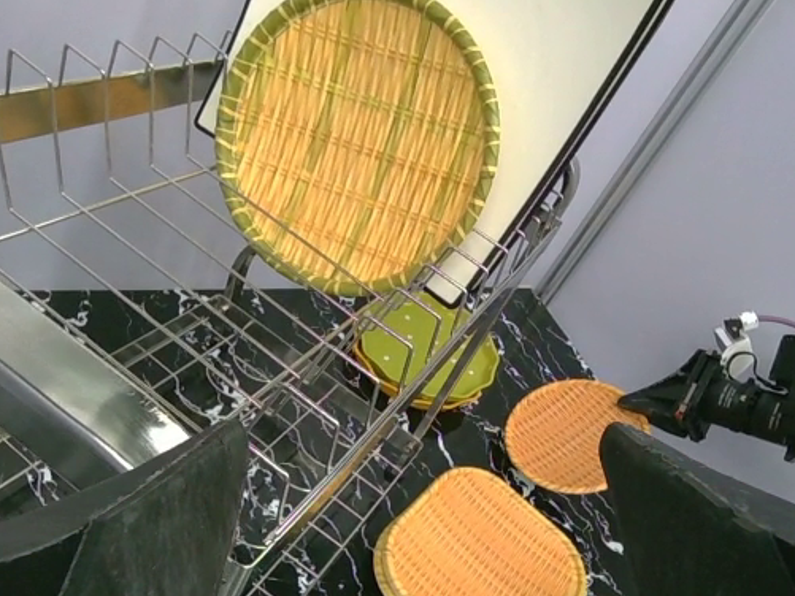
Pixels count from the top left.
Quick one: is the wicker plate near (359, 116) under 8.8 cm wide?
No

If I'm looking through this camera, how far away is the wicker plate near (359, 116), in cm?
36.7

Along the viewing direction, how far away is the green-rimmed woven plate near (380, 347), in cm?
80.7

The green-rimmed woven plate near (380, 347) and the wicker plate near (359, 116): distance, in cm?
45.9

